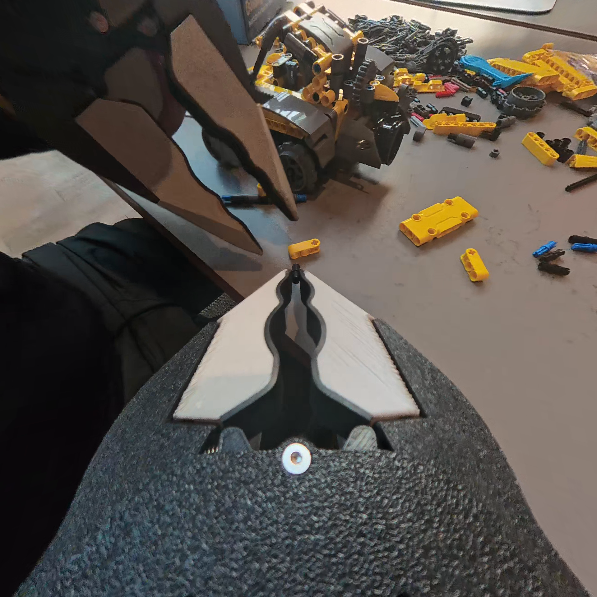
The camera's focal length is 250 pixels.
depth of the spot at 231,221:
14.2 centimeters.
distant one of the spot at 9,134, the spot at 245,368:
The spot at 9,134.
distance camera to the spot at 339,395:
6.9 centimeters.
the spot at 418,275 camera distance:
17.5 centimeters.
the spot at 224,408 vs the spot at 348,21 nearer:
The spot at 224,408.
